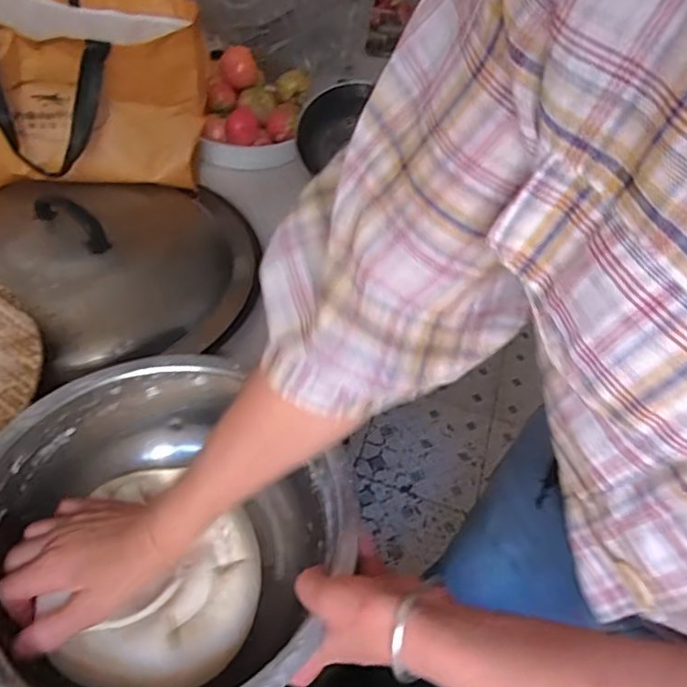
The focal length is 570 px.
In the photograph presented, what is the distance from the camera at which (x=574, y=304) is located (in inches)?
8.18

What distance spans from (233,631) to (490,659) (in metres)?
0.194

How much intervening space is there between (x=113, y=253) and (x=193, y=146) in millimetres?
198

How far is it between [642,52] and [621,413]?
11.5 cm

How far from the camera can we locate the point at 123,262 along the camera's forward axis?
0.646 m

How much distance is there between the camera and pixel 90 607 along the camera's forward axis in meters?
0.385

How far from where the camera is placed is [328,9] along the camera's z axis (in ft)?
3.275

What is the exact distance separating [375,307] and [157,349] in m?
0.392

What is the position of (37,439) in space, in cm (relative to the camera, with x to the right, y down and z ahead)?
(-24.4, 7.6, 45.7)

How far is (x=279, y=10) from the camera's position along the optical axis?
3.097 feet

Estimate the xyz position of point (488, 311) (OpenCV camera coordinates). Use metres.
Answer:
(0.074, -0.016, 0.294)

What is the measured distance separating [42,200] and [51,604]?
0.446 meters

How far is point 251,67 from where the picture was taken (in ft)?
2.962

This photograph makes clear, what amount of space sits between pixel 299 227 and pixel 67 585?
0.293 meters

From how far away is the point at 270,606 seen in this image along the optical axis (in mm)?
474

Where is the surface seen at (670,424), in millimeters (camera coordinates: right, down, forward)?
(106, 26, 190)

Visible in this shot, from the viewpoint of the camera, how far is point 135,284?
0.636 metres

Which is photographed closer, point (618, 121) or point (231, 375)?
point (618, 121)

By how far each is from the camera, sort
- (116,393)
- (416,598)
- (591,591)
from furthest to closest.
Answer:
(116,393) > (416,598) > (591,591)

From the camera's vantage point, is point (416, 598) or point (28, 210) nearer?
point (416, 598)

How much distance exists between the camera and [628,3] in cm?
16.1

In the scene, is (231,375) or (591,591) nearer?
(591,591)

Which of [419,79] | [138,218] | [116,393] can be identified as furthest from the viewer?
[138,218]
